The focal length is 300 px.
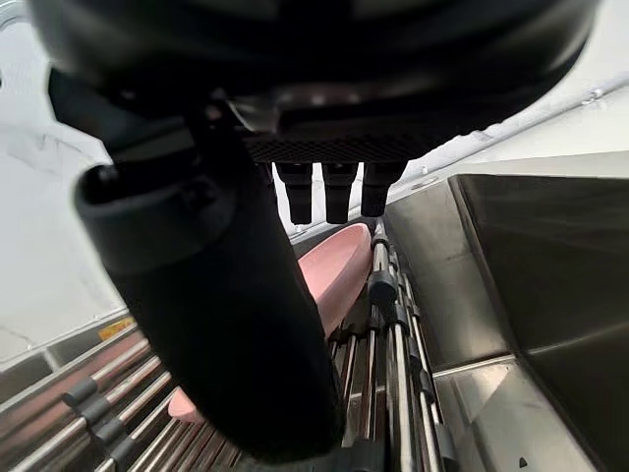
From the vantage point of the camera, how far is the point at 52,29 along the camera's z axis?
42 millimetres

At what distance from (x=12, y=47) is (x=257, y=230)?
0.761 meters

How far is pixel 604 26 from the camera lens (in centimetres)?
35.1

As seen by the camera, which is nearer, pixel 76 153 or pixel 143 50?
pixel 143 50

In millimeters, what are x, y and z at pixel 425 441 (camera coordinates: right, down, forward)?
(28, 52, 77)

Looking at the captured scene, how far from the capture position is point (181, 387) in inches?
2.39

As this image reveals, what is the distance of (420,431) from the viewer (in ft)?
0.260

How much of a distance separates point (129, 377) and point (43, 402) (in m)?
0.056

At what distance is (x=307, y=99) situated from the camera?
5.0 cm

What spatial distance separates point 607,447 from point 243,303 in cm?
24.7

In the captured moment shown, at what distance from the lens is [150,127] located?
47 mm

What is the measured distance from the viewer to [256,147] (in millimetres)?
67

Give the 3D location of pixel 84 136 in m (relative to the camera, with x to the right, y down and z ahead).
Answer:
(-0.407, -0.180, 0.521)

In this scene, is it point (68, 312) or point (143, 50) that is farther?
point (68, 312)

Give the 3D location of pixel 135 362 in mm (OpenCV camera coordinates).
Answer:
(-142, 95, 232)

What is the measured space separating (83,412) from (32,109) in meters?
0.604

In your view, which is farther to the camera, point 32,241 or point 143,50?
point 32,241

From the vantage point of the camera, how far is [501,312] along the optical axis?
28.3 centimetres

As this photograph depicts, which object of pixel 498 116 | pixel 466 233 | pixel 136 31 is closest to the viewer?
pixel 136 31

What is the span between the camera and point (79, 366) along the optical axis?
0.237 meters

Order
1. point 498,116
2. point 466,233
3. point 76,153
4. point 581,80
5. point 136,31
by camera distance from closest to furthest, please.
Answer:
point 136,31 → point 498,116 → point 466,233 → point 581,80 → point 76,153

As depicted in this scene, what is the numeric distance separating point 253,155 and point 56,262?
0.731 m

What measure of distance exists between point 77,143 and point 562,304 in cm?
69.6
